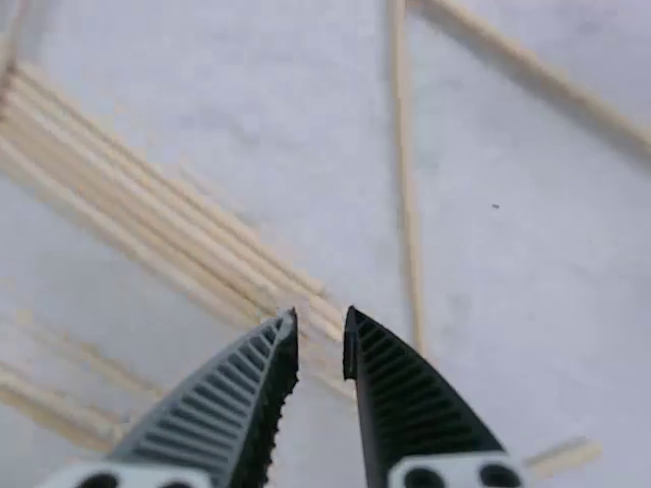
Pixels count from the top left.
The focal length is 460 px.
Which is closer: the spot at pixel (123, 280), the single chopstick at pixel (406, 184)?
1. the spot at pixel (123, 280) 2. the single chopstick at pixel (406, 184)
2
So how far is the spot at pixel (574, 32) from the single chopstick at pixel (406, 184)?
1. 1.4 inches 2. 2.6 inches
2
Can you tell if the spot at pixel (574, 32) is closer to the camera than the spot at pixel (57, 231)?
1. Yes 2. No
1
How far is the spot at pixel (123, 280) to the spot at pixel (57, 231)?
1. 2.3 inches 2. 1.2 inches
2
